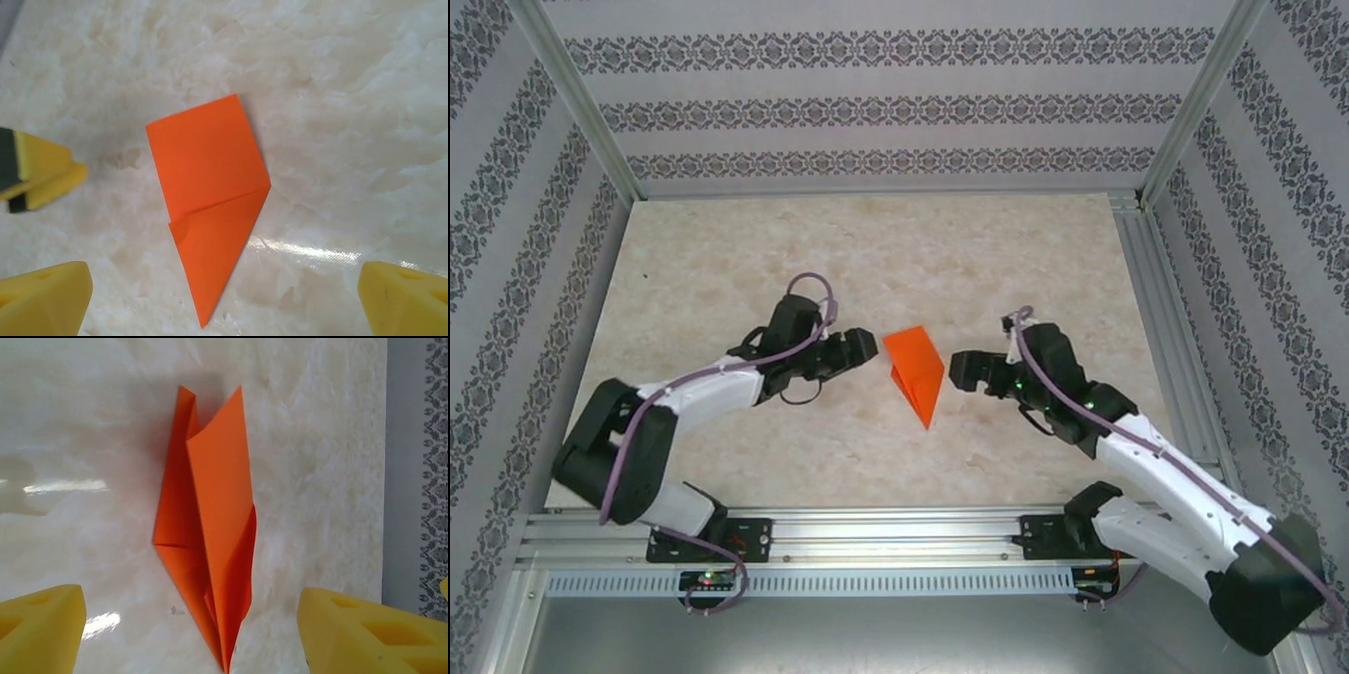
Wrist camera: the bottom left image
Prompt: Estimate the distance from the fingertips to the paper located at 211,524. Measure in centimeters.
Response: 7.7

